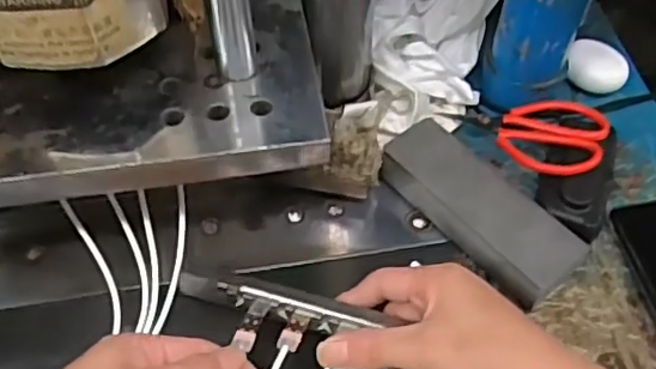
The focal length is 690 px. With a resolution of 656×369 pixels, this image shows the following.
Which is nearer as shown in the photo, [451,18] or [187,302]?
[187,302]

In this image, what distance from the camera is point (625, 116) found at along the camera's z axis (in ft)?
1.866

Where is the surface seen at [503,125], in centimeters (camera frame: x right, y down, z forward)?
(13.7, -4.6, 53.4)

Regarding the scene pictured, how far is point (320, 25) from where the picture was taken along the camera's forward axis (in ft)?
1.596

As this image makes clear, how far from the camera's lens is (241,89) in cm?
42.7

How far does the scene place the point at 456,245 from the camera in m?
0.487

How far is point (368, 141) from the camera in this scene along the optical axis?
484 millimetres

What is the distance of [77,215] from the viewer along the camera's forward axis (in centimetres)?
46.9

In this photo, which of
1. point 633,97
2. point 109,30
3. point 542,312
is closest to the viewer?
point 109,30

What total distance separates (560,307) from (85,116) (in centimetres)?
32.2

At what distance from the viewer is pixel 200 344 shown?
1.328 ft

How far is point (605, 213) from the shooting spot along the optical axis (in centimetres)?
49.4

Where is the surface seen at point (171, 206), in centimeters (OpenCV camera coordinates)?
(-10.4, 1.5, 47.2)

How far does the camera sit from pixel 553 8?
0.479 m

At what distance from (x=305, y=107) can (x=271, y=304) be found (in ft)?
0.410

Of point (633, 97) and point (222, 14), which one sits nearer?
point (222, 14)

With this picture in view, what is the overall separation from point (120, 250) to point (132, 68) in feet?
0.396

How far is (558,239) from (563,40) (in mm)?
153

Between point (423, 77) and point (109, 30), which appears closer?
point (109, 30)

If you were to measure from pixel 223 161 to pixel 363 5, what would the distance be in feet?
0.470

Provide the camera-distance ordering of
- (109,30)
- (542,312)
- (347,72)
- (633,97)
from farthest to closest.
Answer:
(633,97) > (347,72) > (542,312) > (109,30)

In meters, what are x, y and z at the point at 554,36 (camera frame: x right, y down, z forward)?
(0.165, -0.107, 0.498)

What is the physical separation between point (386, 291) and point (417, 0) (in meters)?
0.254
